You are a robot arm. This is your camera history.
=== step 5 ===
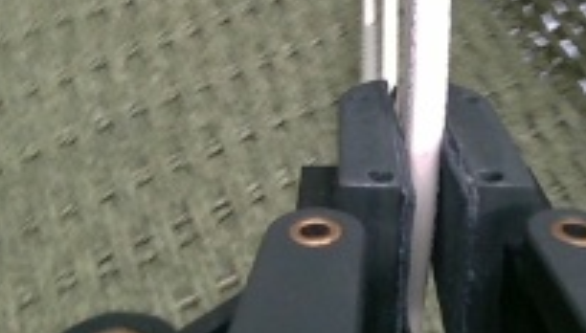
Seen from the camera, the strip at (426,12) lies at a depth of 83 mm.
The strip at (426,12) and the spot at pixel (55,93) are 191 mm apart.
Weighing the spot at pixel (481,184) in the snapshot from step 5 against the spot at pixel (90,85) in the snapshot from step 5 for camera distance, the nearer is the spot at pixel (481,184) in the snapshot from step 5.
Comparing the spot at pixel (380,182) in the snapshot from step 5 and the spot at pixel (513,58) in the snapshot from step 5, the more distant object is the spot at pixel (513,58) in the snapshot from step 5.
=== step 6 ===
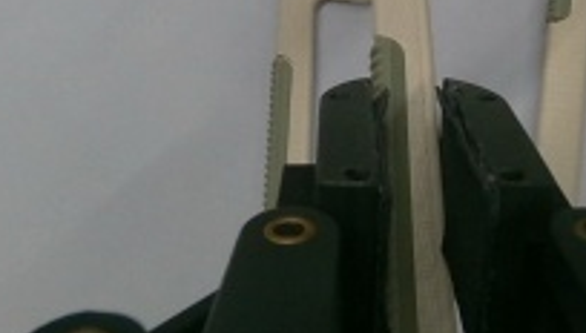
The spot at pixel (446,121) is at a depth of 89 mm.
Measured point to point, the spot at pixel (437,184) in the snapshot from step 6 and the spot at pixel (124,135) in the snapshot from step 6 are 115 mm apart.
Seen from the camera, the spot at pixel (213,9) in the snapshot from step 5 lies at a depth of 257 mm.
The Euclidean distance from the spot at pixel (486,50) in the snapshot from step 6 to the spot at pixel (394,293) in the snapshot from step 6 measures 108 mm.
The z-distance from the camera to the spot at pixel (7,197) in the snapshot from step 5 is 224 mm.
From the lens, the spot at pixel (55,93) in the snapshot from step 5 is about 241 mm away.
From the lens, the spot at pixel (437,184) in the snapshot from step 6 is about 89 mm away.
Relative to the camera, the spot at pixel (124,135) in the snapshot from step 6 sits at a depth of 181 mm.
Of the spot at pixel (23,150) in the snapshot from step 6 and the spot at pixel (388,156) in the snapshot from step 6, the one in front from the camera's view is the spot at pixel (388,156) in the snapshot from step 6.
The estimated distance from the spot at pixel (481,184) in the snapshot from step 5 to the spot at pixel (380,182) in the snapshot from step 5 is 12 mm.
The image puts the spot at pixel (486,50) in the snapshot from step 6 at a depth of 170 mm.
